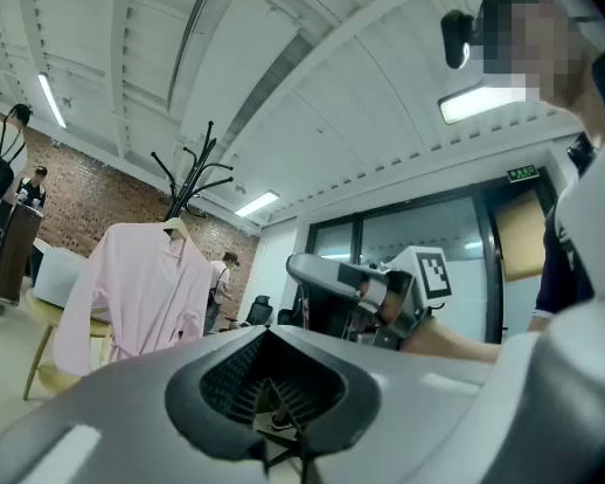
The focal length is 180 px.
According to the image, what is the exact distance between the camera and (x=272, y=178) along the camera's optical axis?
9.008 feet

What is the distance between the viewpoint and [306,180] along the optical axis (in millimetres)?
2684

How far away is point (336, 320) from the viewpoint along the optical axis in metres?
0.191

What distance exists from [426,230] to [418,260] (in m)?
2.342

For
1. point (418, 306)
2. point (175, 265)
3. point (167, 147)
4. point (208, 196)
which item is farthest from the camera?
point (208, 196)

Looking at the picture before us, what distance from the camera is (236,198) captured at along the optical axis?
3.394 m

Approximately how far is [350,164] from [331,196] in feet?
2.124

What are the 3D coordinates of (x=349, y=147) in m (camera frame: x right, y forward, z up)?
(0.592, 1.986, 1.118)

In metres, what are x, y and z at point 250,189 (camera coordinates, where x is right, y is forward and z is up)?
(-0.956, 3.131, 0.987)

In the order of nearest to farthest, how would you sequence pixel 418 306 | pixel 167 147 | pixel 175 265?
pixel 418 306, pixel 175 265, pixel 167 147

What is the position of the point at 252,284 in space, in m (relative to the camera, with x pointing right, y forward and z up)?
(-1.051, 3.616, -0.926)

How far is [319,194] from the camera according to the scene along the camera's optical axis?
9.707 ft

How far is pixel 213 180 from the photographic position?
105.82 inches

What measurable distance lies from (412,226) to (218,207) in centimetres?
349.2

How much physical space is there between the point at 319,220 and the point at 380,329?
3127 mm

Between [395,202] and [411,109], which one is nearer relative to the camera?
[411,109]

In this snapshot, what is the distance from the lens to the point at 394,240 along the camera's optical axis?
2.300 meters

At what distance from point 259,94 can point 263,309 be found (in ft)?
9.653

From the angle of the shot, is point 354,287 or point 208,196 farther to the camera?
point 208,196

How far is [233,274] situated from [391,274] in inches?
150.13

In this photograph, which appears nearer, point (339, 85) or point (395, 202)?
point (339, 85)

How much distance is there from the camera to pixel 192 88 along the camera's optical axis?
3.571 ft

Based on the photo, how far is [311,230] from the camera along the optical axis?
340.5 cm
